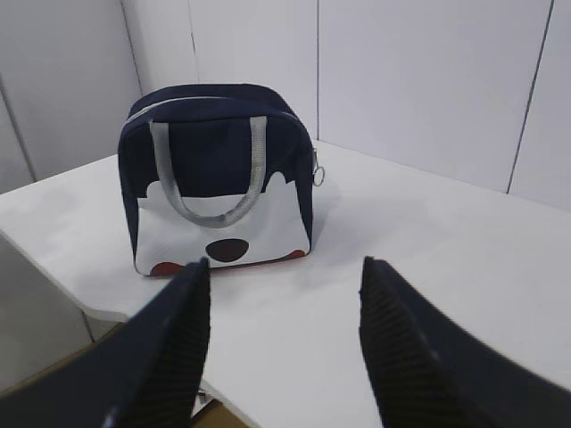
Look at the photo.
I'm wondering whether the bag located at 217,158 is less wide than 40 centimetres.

yep

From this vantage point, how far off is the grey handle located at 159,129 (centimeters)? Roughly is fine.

48 centimetres

